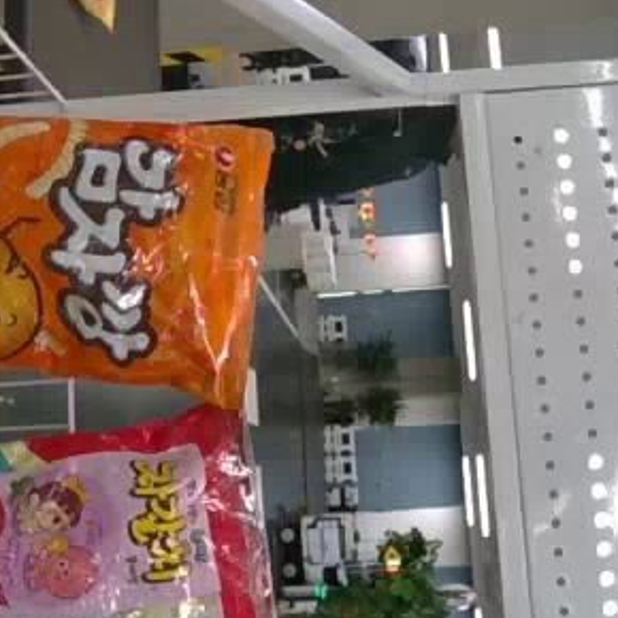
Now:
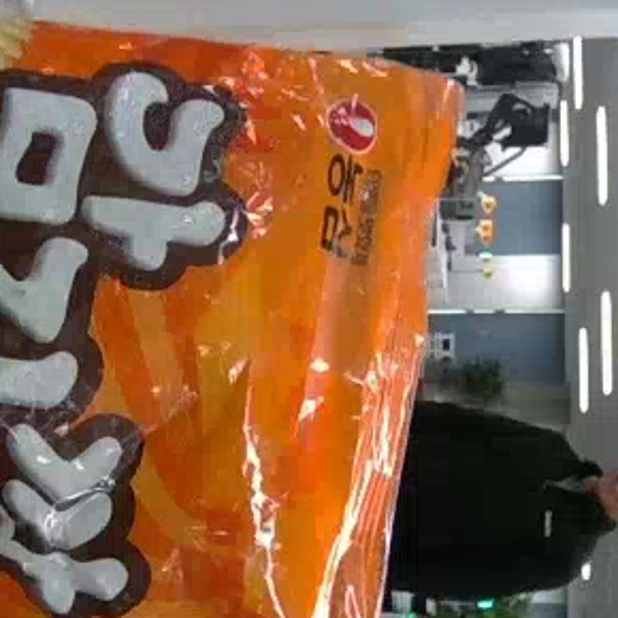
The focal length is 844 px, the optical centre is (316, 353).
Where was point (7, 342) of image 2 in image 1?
[99, 249]
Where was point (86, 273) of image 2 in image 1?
[125, 222]
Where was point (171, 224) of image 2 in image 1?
[155, 201]
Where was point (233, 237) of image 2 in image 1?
[179, 205]
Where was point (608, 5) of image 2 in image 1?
[330, 99]
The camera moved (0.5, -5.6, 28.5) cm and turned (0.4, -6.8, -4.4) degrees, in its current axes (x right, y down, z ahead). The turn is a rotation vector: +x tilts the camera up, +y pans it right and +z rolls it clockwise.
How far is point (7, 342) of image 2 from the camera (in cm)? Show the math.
In image 1: (99, 249)
Lens distortion: small
Without the rotation = (99, 249) rotated by (-0.4, 6.8, 4.4) degrees = (211, 245)
Parallax in x = 211 − 7 = 204 px
Pixels from centre = 211 − 316 = -105 px
Depth = (focal length × move right − pixels from centre × move ahead) ÷ parallax = (844 × 0.5 − (-105) × 28.5) ÷ 204 = (422 − (-2992.5)) ÷ 204 = 3414.5 ÷ 204 = 16.7 cm
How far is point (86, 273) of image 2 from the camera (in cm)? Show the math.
In image 1: (125, 222)
Lens distortion: small
Without the rotation = (125, 222) rotated by (-0.4, 6.8, 4.4) degrees = (238, 220)
Parallax in x = 238 − 86 = 152 px
Pixels from centre = 238 − 316 = -78 px
Depth = (focal length × move right − pixels from centre × move ahead) ÷ parallax = (844 × 0.5 − (-78) × 28.5) ÷ 152 = (422 − (-2223)) ÷ 152 = 2645 ÷ 152 = 17.4 cm
